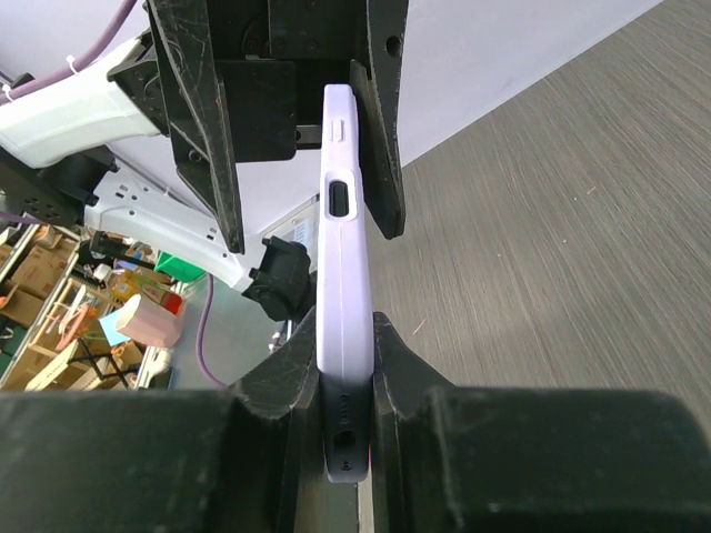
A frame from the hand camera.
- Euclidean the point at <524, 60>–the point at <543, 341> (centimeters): 47.8
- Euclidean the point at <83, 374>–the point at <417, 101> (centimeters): 295.5
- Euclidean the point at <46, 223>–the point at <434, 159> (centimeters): 52.9
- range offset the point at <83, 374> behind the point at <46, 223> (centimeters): 230.5
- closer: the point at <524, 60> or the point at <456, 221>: point at <456, 221>
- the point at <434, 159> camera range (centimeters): 68.7
